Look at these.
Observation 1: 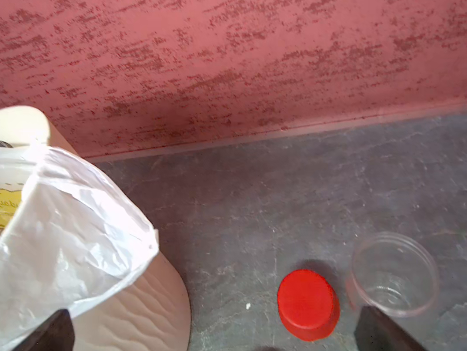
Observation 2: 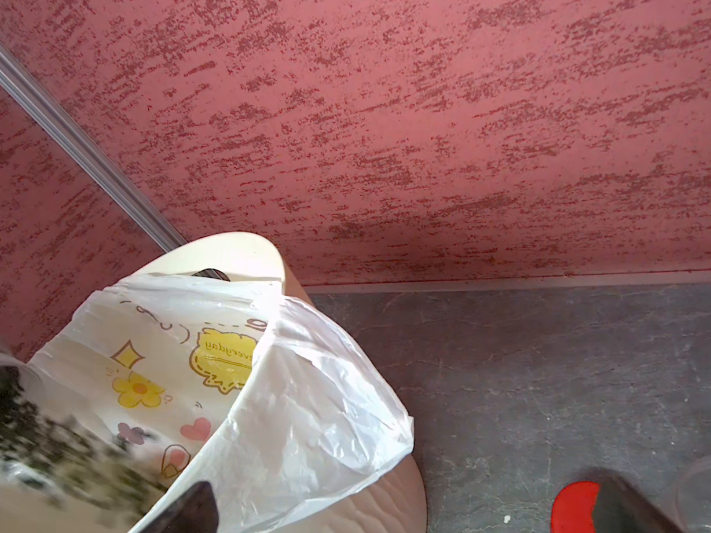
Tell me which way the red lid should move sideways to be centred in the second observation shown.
left
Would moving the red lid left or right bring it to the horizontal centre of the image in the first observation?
left
